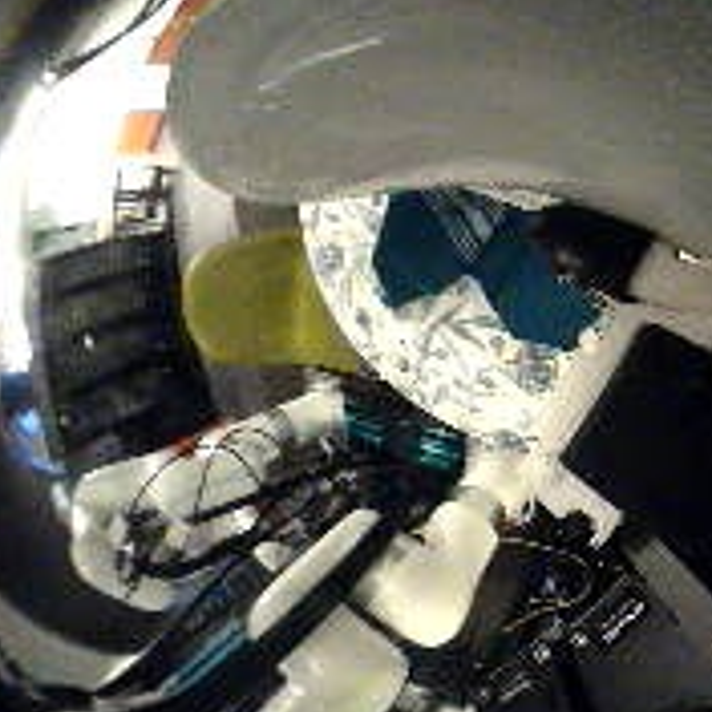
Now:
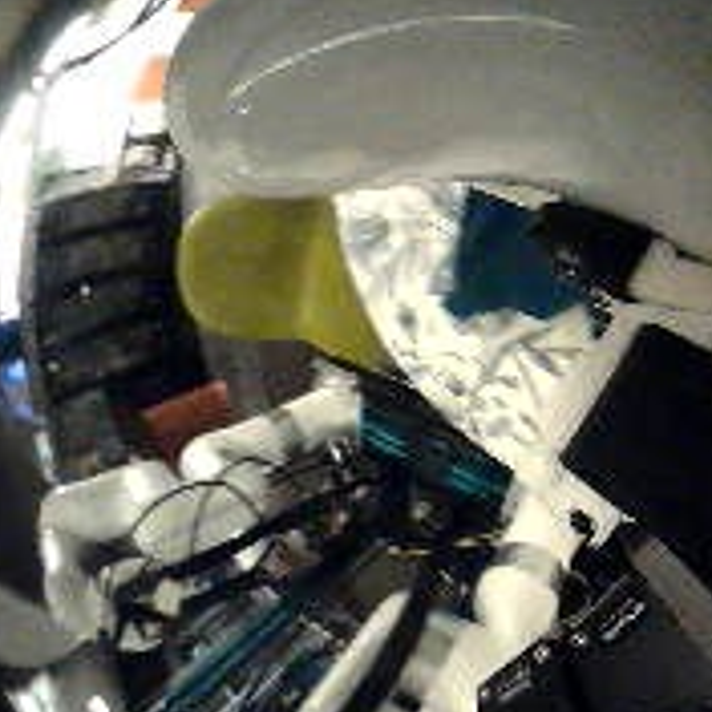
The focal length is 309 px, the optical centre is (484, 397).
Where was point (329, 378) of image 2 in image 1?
[318, 383]
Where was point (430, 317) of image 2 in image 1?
[381, 314]
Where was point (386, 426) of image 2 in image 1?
[364, 417]
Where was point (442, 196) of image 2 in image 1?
[378, 222]
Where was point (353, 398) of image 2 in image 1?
[337, 396]
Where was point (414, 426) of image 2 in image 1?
[386, 412]
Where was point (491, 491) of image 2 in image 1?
[455, 459]
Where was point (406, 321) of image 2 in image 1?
[365, 321]
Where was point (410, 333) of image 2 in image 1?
[368, 330]
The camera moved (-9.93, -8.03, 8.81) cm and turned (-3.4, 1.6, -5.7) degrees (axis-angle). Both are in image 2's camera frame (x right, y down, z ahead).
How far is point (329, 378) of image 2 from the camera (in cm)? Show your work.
Same point in image 1: (318, 383)
Lens distortion: too large to triangulate
Estimated depth ≈ 59.9 cm
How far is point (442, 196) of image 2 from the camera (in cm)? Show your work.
Same point in image 1: (378, 222)
Lens distortion: too large to triangulate
Estimated depth ≈ 32.3 cm
